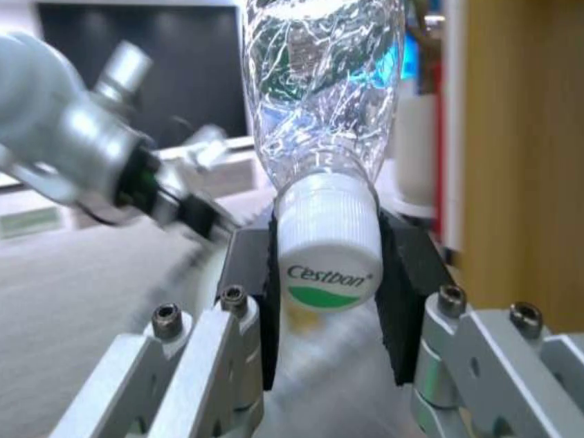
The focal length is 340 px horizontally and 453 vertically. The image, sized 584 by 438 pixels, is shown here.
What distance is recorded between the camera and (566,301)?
51.2cm

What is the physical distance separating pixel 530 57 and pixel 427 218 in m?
1.082

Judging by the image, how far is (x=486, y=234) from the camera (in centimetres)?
42.7

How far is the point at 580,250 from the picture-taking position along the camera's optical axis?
0.511 m

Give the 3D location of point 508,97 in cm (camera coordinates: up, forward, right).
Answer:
(11.1, 41.0, 26.5)

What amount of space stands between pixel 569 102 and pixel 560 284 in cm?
19.8

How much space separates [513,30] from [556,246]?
244 mm

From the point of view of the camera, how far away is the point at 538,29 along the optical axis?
1.355ft

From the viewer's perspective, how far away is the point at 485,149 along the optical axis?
42.0cm

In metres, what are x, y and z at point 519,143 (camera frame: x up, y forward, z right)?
(0.071, 0.420, 0.286)

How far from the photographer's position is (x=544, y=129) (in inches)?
17.16

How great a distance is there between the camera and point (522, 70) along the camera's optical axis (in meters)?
0.410

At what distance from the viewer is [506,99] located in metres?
0.410

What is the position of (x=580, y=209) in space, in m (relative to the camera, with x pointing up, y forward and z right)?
(0.011, 0.497, 0.429)

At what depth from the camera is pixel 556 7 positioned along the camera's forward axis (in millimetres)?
422
